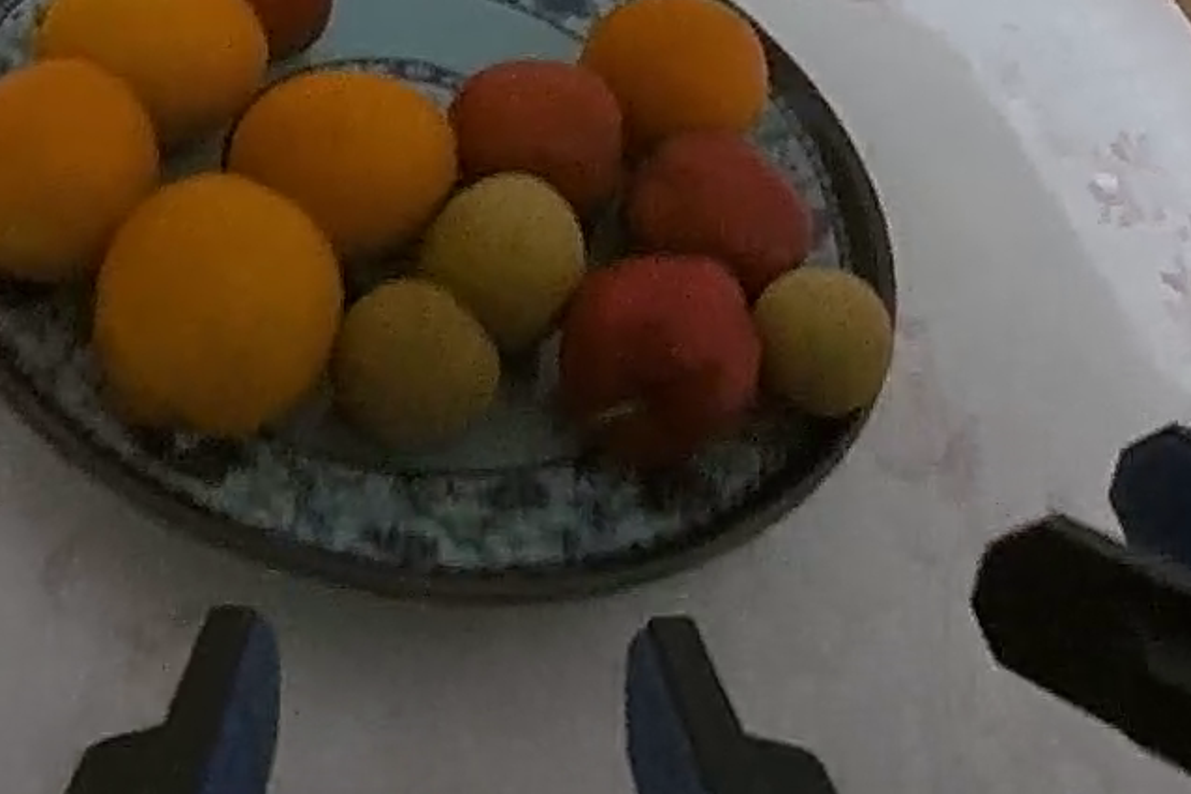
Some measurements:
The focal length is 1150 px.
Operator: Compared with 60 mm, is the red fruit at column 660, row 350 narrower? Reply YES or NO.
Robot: YES
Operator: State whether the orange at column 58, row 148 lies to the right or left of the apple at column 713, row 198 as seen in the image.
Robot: left
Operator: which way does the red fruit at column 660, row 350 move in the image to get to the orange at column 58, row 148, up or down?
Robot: up
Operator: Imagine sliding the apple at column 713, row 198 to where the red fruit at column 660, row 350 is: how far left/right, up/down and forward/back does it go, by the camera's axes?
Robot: left: 13 mm; down: 24 mm; back: 21 mm
